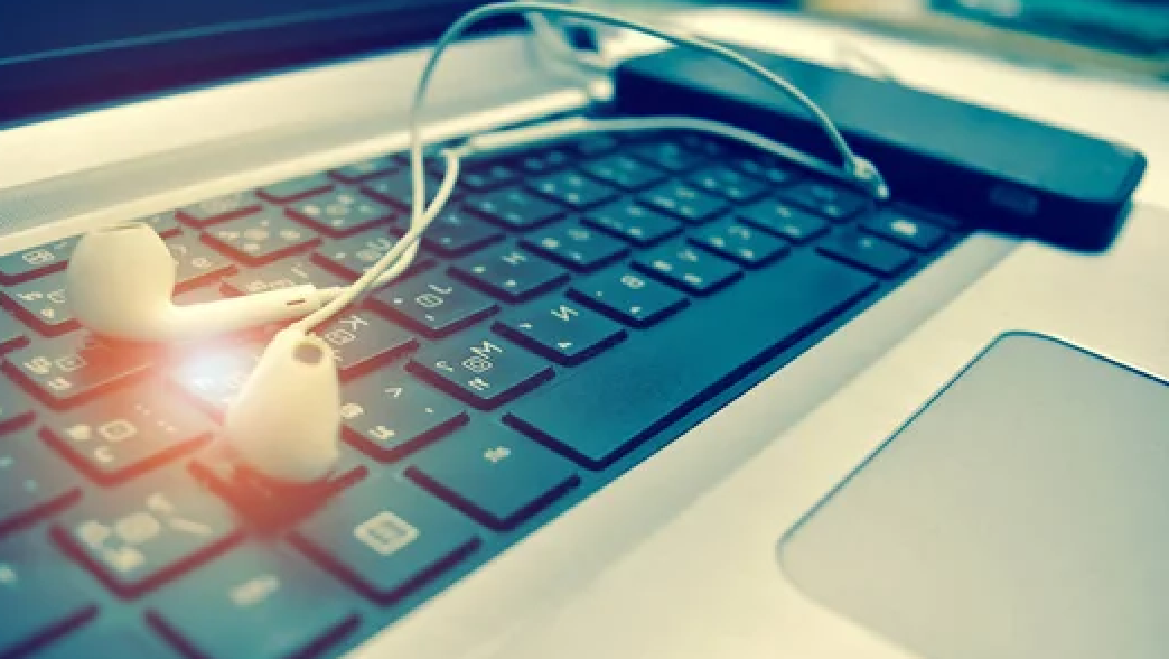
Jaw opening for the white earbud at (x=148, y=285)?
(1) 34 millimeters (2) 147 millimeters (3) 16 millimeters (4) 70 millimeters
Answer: (3) 16 millimeters
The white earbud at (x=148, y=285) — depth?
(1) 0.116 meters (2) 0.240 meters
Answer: (2) 0.240 meters
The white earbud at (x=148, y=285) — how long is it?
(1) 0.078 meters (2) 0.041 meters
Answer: (2) 0.041 meters
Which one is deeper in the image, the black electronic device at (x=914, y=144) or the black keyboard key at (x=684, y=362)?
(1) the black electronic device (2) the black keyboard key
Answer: (1) the black electronic device
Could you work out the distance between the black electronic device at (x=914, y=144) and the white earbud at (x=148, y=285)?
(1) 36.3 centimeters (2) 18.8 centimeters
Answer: (2) 18.8 centimeters
